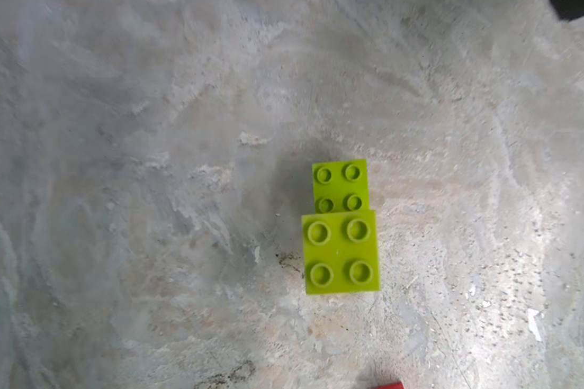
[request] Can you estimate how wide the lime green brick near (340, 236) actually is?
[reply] 0.033 m
